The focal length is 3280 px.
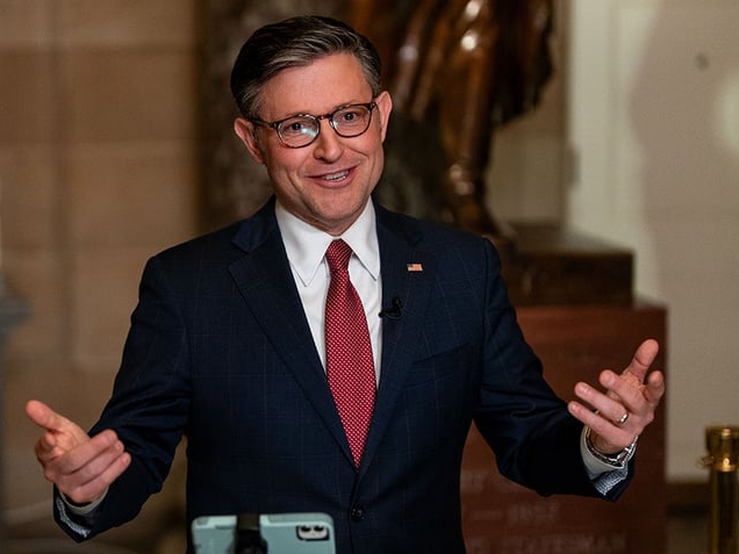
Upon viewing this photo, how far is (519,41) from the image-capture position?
10742mm

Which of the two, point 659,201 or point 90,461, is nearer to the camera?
point 90,461

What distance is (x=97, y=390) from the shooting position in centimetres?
1359

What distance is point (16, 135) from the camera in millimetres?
13223

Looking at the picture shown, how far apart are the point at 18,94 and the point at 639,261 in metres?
2.58

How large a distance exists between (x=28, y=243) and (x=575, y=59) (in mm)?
2381

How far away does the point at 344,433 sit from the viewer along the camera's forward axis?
536cm

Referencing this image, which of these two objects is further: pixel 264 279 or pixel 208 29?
pixel 208 29

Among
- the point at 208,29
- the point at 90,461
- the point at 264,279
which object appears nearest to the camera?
the point at 90,461

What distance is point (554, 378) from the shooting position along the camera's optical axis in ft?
33.6

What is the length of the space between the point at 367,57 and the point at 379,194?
6.29 m

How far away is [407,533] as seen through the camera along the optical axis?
545 centimetres

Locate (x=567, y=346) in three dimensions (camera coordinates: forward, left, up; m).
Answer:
(10.31, -0.62, -0.22)

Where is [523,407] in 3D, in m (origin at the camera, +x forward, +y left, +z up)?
(5.61, -0.26, -0.22)

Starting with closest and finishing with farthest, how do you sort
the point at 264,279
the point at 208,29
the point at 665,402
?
1. the point at 264,279
2. the point at 665,402
3. the point at 208,29

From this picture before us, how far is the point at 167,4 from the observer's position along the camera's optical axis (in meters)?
13.2

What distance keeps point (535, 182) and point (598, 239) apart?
1.69 m

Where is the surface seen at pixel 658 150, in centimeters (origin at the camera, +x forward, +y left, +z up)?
(1297, -114, 50)

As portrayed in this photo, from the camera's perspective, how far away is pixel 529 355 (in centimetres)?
574

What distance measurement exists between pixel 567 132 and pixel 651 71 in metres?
0.52

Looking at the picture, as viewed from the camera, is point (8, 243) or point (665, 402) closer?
point (665, 402)

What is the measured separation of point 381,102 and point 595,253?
5.04 m

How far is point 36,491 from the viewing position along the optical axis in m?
13.5
